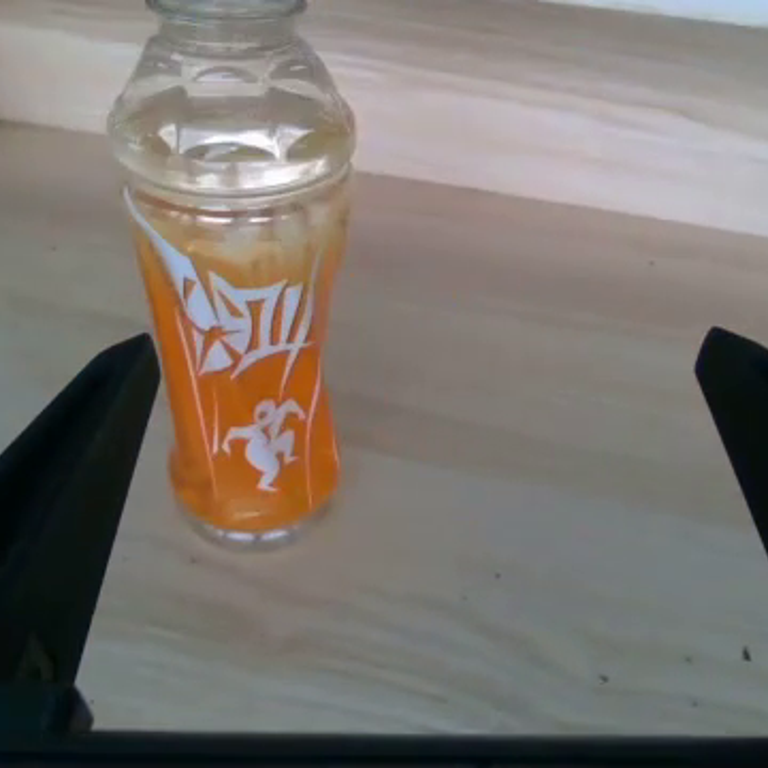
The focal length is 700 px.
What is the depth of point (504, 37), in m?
0.410
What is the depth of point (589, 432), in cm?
31.8
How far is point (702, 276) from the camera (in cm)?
42.3
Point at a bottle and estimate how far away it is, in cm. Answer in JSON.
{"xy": [229, 120], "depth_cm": 17.9}
